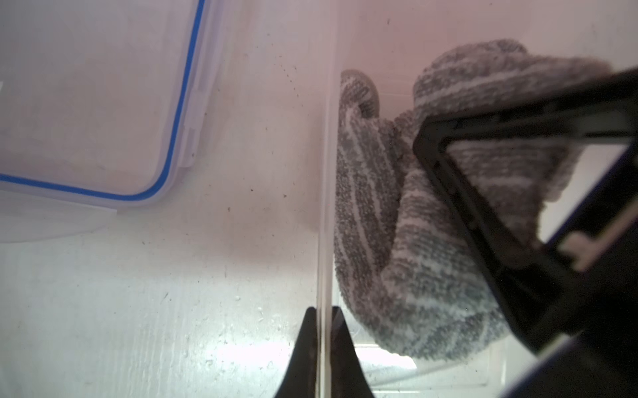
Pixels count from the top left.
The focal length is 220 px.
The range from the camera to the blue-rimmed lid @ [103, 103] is 12.6 cm.
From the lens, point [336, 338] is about 7.5 cm away.
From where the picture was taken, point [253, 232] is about 14.4 cm away.
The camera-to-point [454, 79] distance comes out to 8.9 cm.
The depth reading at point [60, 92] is 12.1 cm.
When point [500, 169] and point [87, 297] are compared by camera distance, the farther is point [87, 297].
